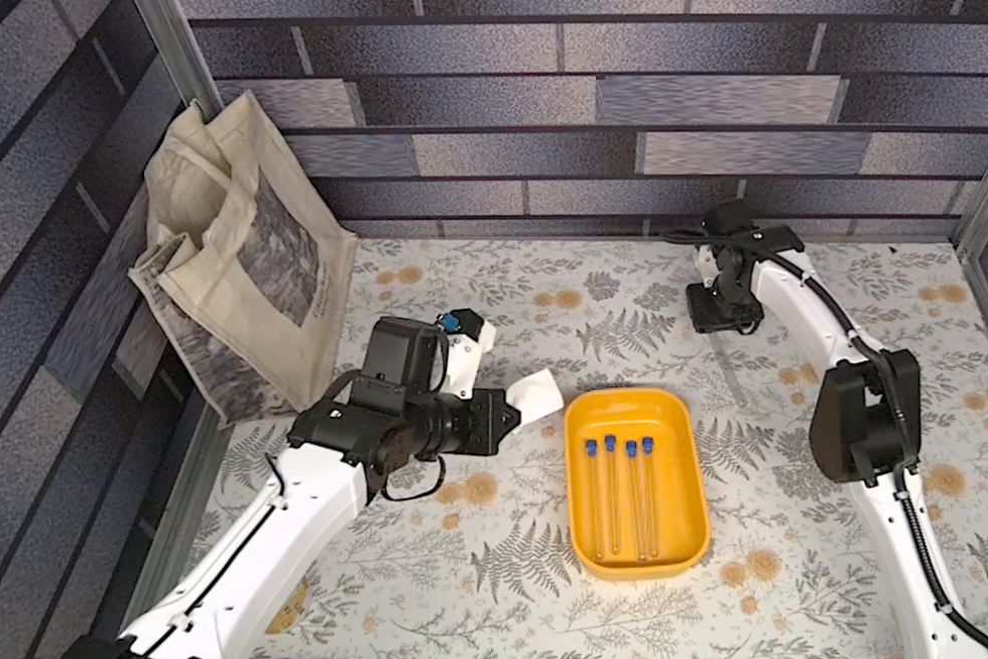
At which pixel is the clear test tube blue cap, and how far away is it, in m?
(591, 445), 0.988 m
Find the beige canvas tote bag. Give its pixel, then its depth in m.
(246, 270), 0.923 m
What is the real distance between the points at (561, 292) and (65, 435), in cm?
66.9
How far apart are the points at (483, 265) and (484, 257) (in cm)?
1.5
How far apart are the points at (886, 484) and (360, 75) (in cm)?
85.7
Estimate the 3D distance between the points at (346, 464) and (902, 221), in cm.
105.6
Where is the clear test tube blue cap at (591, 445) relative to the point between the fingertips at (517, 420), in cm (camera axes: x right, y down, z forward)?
8.5, 5.9, 16.5
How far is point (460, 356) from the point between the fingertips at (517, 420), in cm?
11.8
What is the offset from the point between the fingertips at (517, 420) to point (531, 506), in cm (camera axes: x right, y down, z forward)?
0.8, 12.7, 11.3
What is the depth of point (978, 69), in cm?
104.0
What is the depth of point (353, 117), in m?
1.091
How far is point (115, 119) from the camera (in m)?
0.876
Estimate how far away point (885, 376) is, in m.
0.743
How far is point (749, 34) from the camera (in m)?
1.004
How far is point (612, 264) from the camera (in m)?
1.212
